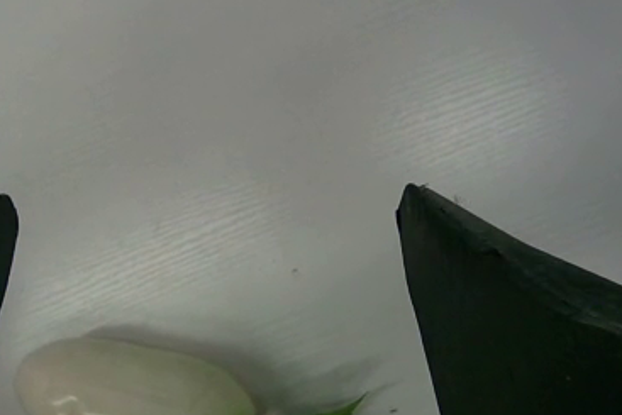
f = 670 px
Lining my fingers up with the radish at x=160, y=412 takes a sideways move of 2.7 cm to the left.
